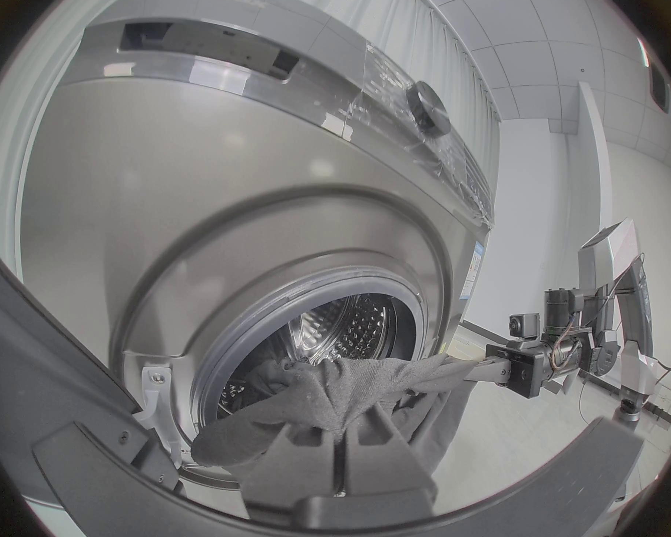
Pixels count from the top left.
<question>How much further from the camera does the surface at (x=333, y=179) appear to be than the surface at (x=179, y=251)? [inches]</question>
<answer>The surface at (x=333, y=179) sits 1.2 inches further back.</answer>
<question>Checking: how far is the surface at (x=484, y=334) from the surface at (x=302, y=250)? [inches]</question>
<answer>The distance is about 103.6 inches.</answer>
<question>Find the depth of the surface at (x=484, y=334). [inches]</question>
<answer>Maybe 73.3 inches.</answer>
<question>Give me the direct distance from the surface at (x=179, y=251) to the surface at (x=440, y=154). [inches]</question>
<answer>Best guess: 9.4 inches.</answer>
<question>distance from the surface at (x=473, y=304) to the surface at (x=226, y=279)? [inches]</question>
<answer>Around 103.2 inches, point to point.</answer>
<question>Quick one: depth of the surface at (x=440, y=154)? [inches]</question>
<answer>6.5 inches or so.</answer>
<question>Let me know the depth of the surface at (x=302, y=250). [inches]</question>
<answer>The surface at (x=302, y=250) sits about 5.5 inches away.</answer>
